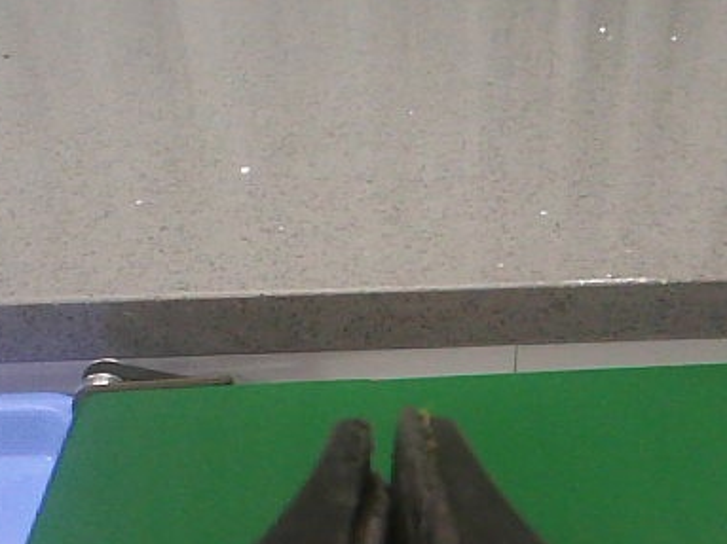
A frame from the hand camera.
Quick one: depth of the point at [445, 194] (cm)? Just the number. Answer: 59.9
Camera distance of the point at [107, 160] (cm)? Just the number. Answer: 65.4
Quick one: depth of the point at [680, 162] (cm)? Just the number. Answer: 63.0
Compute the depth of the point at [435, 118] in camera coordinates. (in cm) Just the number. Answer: 70.6
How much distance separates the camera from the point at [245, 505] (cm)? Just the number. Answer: 40.8
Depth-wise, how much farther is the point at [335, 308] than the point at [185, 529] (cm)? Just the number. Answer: 11.1
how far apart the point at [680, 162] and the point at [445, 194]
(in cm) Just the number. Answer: 16.8
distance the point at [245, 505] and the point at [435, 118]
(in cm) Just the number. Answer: 38.5
